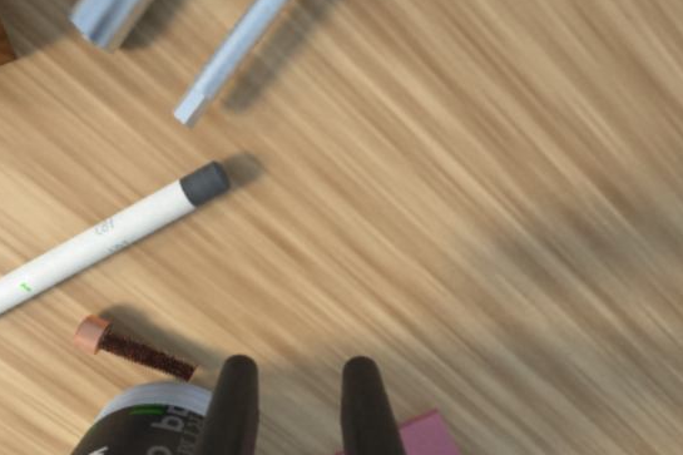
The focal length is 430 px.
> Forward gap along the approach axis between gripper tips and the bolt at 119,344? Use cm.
5
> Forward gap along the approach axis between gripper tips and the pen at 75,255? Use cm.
4
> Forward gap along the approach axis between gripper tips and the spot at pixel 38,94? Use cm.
5
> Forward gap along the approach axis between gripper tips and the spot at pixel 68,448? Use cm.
5
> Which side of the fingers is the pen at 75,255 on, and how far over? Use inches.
left: 3
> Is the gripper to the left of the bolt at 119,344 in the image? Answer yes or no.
no
